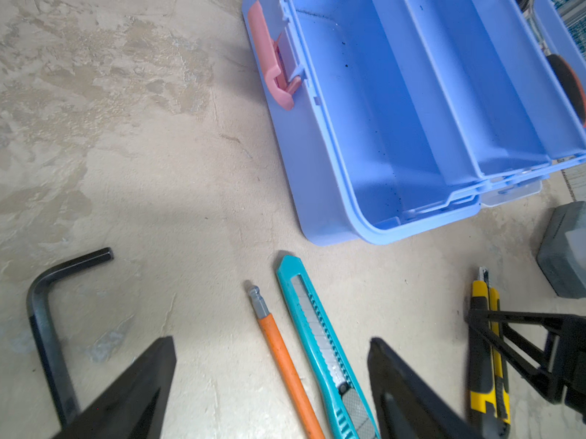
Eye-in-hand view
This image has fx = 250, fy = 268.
Q1. Should the teal snap-blade knife seen at (320,342) go left or right, in this view, to end up in line with the gripper?
A. left
B. right
A1. A. left

Q2. Right or left — which way should the gripper go to back away from the slim orange-handled hex key seen at (285,365)?
A. left
B. right
A2. A. left

